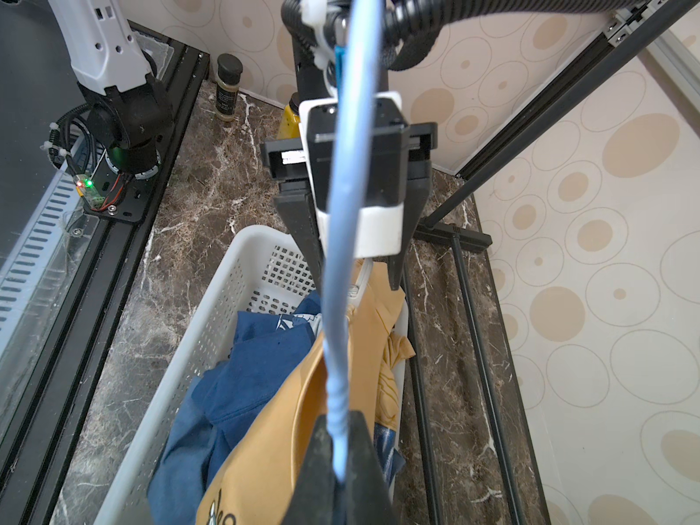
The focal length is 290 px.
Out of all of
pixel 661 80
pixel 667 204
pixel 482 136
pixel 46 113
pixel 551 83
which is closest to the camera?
pixel 46 113

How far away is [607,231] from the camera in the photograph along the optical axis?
562 mm

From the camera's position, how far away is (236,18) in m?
0.55

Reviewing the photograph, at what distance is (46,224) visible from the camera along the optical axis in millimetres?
365

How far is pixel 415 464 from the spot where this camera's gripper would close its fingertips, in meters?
0.45

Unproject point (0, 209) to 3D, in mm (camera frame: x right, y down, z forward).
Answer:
(-439, -62, 349)

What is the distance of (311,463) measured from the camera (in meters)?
0.07

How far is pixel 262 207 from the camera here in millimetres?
521

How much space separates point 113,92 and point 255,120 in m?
0.30

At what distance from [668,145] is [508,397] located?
490mm

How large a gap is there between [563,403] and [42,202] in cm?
90.2

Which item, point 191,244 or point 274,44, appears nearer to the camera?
point 191,244

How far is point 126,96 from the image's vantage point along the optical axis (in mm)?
330

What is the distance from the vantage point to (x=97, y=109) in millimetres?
331

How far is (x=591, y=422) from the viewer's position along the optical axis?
534 millimetres

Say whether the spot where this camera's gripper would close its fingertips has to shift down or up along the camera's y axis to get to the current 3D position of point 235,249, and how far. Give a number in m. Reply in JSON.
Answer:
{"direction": "up", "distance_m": 0.066}

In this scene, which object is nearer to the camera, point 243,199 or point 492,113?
point 243,199

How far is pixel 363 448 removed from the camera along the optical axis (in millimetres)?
76

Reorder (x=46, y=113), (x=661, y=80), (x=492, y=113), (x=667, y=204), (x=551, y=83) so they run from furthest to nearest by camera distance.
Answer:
(x=492, y=113) > (x=551, y=83) > (x=661, y=80) > (x=667, y=204) > (x=46, y=113)

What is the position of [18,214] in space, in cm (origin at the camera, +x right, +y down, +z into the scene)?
(-42.3, -5.7, 35.6)

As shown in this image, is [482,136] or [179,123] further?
[482,136]

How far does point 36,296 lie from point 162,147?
0.26 metres

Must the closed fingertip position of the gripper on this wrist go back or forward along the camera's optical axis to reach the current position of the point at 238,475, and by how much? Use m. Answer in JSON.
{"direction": "forward", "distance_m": 0.085}

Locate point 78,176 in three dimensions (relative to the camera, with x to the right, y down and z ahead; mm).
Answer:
(-369, -109, 382)

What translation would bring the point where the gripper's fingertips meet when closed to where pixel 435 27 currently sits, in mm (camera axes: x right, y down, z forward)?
(32, -125, 5)

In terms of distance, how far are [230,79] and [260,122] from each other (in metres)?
0.11

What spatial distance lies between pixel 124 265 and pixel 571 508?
82.1cm
